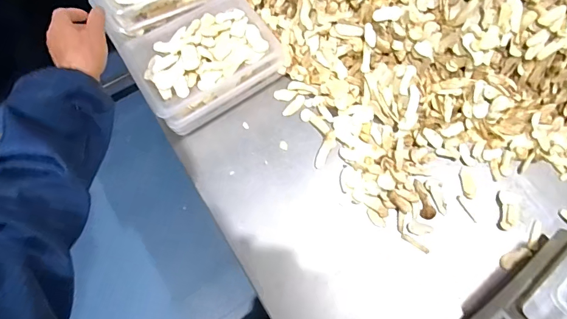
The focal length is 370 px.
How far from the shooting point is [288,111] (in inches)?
25.25

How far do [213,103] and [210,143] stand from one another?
0.236 ft

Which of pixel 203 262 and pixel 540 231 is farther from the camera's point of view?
pixel 203 262

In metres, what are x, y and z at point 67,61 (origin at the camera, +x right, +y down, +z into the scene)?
(-0.239, -0.109, 0.421)

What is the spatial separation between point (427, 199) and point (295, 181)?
0.692ft

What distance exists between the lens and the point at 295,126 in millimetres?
632

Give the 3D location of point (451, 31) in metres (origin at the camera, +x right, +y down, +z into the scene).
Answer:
(0.257, -0.197, 0.552)

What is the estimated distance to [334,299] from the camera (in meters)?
0.554

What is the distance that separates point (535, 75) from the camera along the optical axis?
22.10 inches

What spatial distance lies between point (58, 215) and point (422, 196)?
1.597ft

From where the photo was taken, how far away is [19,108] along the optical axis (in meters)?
0.356

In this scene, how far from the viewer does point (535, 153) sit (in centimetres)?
60.2

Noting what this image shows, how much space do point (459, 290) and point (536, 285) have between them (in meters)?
0.109

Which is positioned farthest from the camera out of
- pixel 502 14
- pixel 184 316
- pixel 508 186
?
pixel 184 316

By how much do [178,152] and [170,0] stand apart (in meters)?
0.238

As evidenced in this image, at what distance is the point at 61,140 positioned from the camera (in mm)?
379

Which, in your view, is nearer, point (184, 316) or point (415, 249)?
point (415, 249)

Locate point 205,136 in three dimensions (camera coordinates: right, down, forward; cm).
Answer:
(-13.0, -3.9, 63.0)

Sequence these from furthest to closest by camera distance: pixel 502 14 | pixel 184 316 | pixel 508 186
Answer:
pixel 184 316 → pixel 508 186 → pixel 502 14

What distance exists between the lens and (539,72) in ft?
1.821

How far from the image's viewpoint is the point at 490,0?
526 mm

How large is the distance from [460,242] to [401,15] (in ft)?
1.189

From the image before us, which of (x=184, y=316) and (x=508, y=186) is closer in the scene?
(x=508, y=186)
